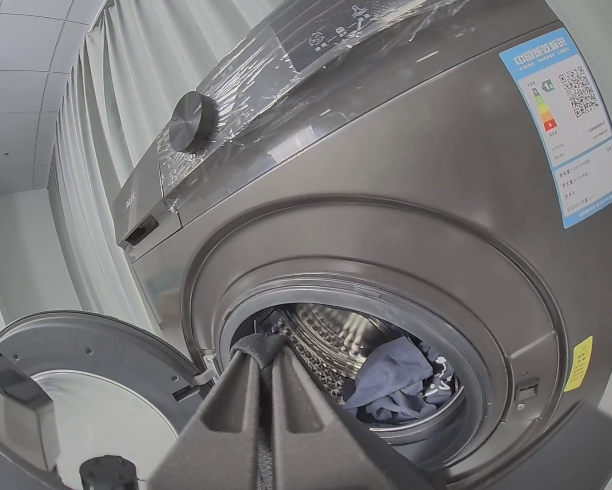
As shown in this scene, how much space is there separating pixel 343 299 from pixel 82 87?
7.864 feet

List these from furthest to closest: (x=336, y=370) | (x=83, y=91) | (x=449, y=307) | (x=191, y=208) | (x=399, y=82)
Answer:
(x=83, y=91) → (x=336, y=370) → (x=191, y=208) → (x=449, y=307) → (x=399, y=82)

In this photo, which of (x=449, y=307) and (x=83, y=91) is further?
(x=83, y=91)

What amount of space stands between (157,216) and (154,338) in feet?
0.608

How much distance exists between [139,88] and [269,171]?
4.209 ft

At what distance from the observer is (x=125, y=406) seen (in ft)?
0.756

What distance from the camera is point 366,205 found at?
0.154m

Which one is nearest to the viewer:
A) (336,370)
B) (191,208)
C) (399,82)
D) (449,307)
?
(399,82)

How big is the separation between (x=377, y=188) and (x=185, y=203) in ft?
0.607

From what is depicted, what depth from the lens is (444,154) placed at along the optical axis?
0.121 metres

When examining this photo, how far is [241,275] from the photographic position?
0.766ft

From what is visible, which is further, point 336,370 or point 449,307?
point 336,370

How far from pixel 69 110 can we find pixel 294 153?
8.735ft

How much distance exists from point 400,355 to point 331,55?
0.467m

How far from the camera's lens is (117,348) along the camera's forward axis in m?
0.235

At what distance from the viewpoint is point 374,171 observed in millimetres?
140

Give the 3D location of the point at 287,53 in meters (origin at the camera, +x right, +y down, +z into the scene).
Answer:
(-0.007, -0.132, 0.128)

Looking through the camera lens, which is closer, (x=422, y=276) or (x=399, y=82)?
(x=399, y=82)

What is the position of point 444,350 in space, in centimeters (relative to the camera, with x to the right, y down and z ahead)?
(10.6, 7.9, 15.8)

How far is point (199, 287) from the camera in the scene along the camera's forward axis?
0.885 ft

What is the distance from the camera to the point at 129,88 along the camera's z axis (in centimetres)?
87.7

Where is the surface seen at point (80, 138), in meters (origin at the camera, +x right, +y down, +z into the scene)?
(-1.847, -0.877, 1.211)

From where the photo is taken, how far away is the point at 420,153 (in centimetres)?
12.6
